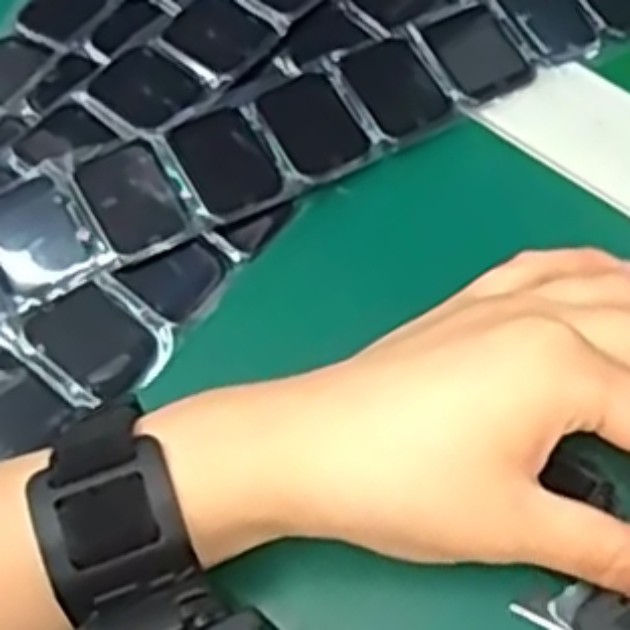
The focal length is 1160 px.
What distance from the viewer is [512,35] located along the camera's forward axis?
409mm

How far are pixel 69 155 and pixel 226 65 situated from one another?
0.064 meters

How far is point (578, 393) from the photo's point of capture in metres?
0.296

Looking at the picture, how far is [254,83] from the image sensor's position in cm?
40.1

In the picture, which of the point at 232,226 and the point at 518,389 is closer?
the point at 518,389

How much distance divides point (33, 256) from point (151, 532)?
0.391 feet

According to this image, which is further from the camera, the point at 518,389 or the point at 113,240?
the point at 113,240

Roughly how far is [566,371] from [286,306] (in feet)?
0.392

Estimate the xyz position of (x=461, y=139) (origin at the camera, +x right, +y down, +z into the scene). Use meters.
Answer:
(0.051, -0.061, 0.397)

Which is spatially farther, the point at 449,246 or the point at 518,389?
the point at 449,246

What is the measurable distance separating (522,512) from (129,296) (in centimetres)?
14.6

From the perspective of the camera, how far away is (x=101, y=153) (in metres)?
0.385

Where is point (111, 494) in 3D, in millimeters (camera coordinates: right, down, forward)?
(-50, 44, 296)

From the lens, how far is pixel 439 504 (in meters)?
0.303

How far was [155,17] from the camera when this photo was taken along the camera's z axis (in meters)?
0.421

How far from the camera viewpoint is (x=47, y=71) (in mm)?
413

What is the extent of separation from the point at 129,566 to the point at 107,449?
0.097 feet

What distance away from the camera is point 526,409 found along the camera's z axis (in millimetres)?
297

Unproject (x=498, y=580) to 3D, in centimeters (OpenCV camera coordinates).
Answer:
(5.1, 7.4, 32.5)

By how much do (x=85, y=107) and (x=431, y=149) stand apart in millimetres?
120

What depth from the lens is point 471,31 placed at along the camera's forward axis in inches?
16.22
